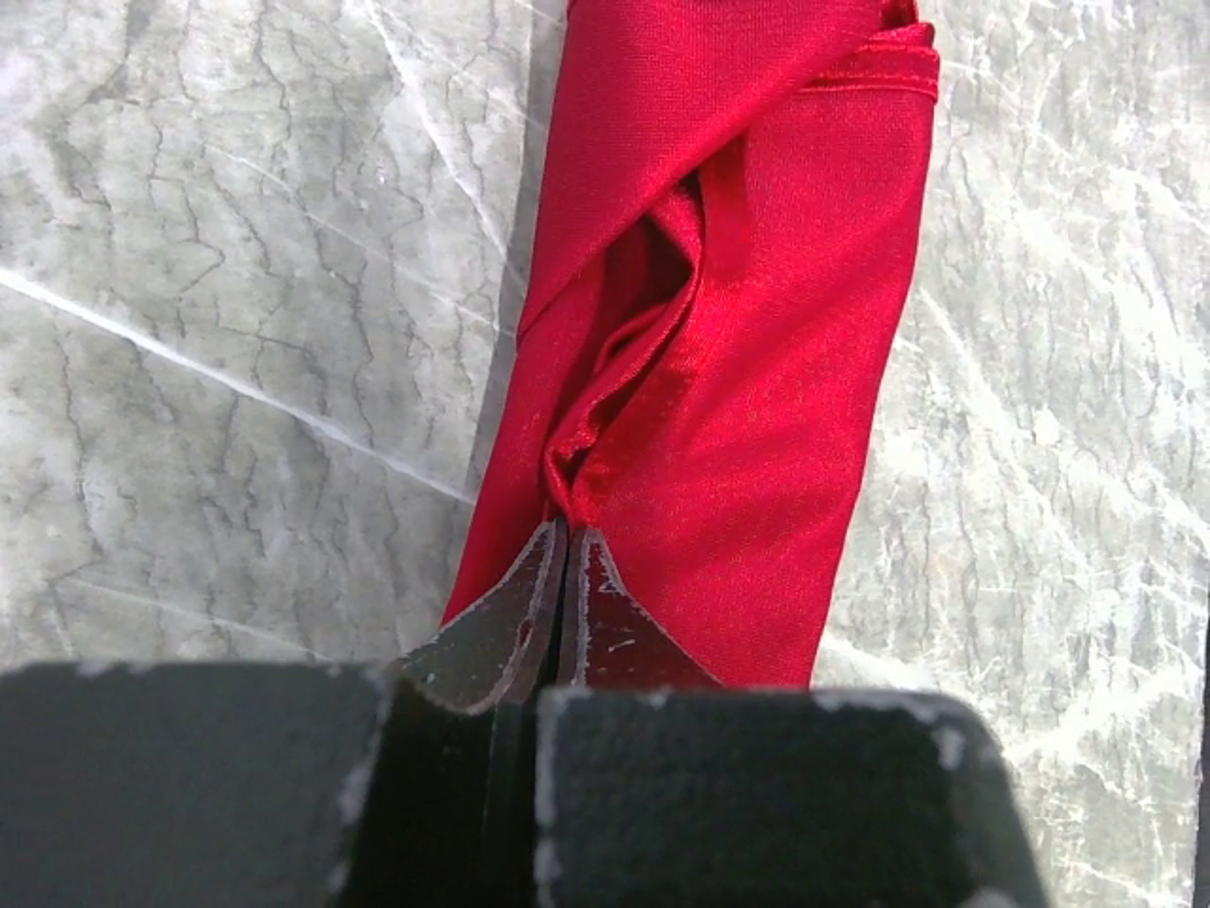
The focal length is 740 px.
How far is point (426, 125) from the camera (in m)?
0.146
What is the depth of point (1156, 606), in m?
0.220
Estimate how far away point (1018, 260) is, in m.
0.198
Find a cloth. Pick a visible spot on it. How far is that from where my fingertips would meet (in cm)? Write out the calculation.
Where the fingertips would meet: at (573, 546), depth ≈ 14.9 cm
Cloth: at (738, 156), depth ≈ 14.6 cm
Forward = object depth − fingertip depth = 14.6 − 14.9 = -0.3 cm
Right of the fingertips ≈ 3.3 cm
Down from the fingertips ≈ -7.7 cm
Distance = √(forward² + right² + down²) = √((-0.3)² + 3.3² + (-7.7)²) = 8.4 cm
